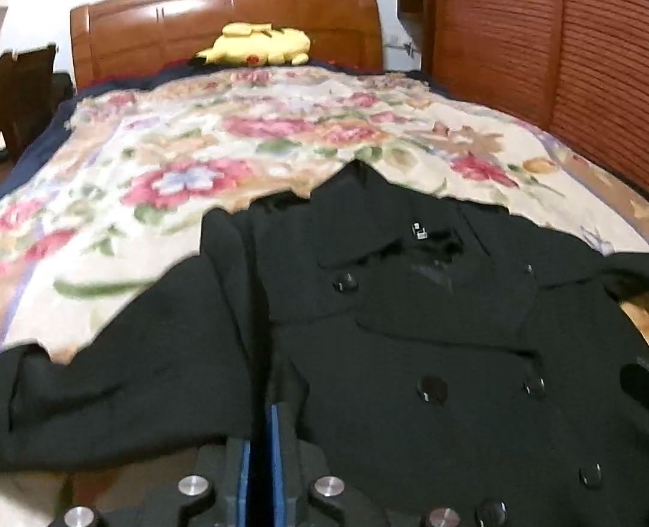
1. how far away is the flowered blanket at (161,159) from the camera in this shot
Answer in meters. Digits only.
0.631
2. For this image, determine the depth of pixel (362,393). Answer in meters. Digits only.
0.244
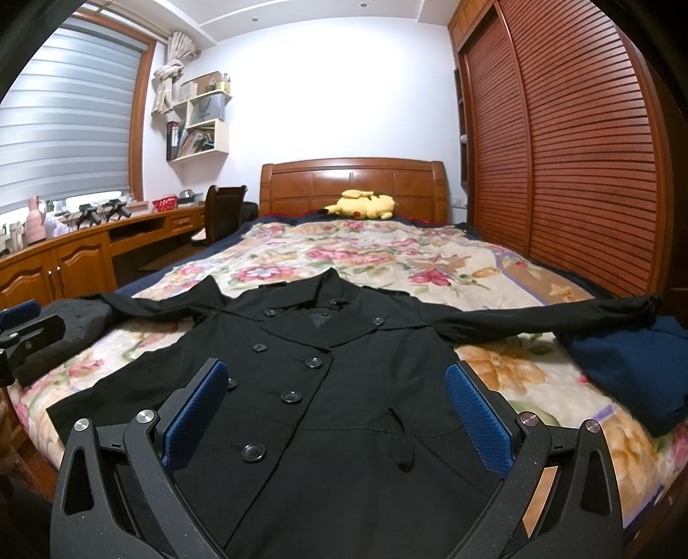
3. how far away is pixel (319,185) from the camera in this shot
Answer in meters. Digits only.
1.936
4. For this image, determine the depth of pixel (431,70). Answer in meters. Digits only.
1.575
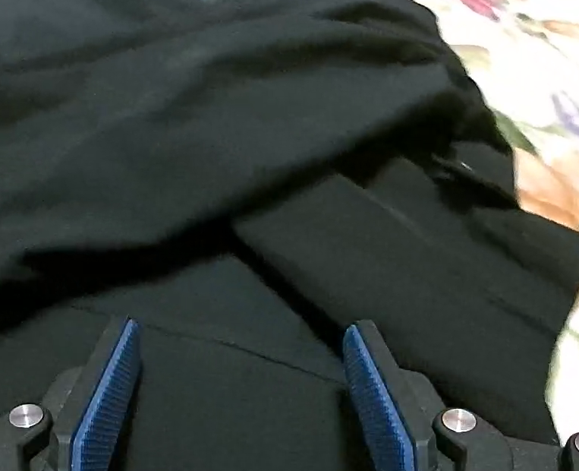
5. how far away is pixel (158,342) from the camera in this shot
Answer in meters. Digits only.
0.133
6. For this image, determine the depth of pixel (429,150). Answer in meters. Digits only.
0.214
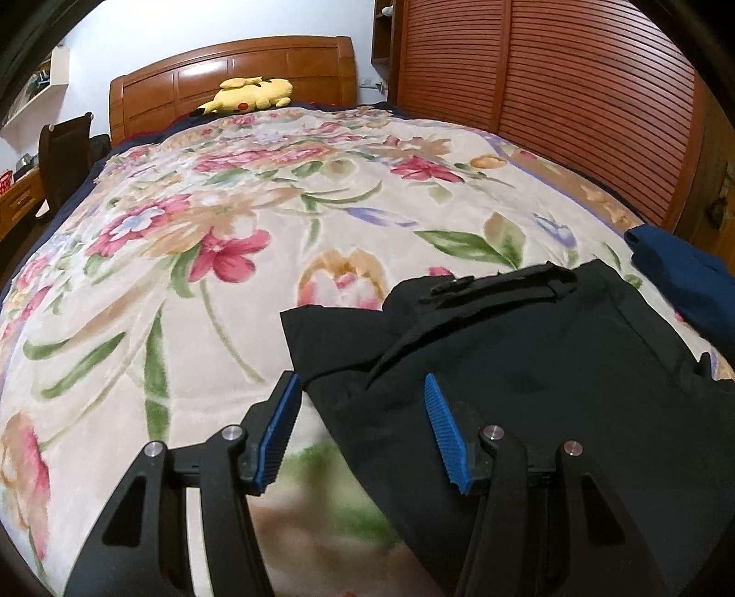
7. how far away is the floral bedspread at (206,275) from the camera in this shot
Answer in meters. Digits only.
0.248
8. For this image, determine the depth of the black garment at (528,367). Answer in meters. Digits only.
0.131
